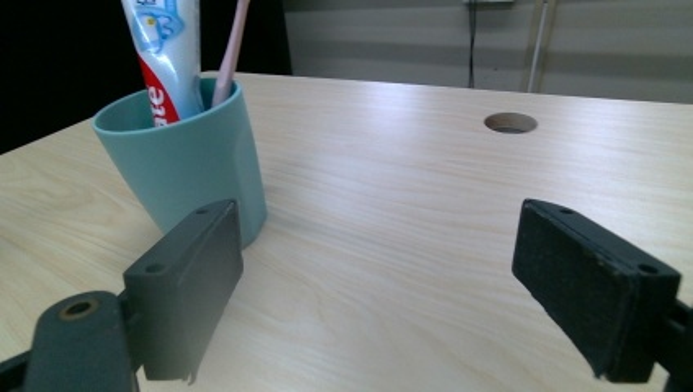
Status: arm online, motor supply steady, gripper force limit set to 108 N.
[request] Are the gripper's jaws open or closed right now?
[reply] The gripper is open, with a wide gap between its jaws.
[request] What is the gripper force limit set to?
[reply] The gripper force limit is set to 108 N.
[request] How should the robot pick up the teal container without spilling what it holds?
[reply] Grip it gently around its sides and keep it upright while lifting.
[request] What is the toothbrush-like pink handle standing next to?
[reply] It is next to the toothpaste tube.
[request] The spot at [489, 363] or the cup located at [188, 164], which one's closer?
[reply] The spot at [489, 363] is in front.
